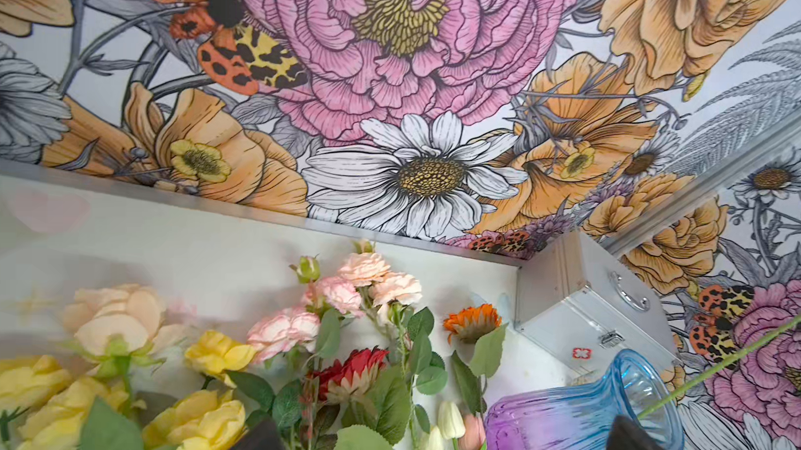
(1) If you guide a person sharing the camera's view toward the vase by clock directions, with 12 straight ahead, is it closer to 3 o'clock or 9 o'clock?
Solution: 3 o'clock.
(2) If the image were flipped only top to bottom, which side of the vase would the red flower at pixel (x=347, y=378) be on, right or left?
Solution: Left.
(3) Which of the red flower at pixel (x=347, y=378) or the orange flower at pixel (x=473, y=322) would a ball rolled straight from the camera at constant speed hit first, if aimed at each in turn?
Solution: The red flower.
